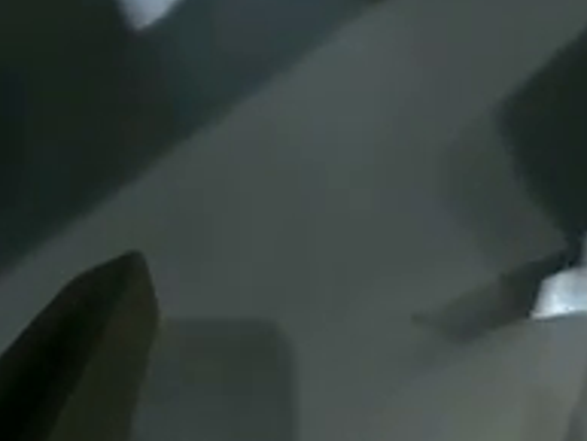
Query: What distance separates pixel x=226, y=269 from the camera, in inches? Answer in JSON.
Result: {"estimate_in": 9.4}
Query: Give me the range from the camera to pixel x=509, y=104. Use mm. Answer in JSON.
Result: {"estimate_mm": 241}
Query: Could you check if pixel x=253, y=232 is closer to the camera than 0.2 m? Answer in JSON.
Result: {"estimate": false}
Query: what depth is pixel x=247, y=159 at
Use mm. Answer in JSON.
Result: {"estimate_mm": 249}
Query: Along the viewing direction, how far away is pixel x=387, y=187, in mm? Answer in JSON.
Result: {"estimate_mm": 239}
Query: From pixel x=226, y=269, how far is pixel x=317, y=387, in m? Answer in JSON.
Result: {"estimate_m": 0.037}
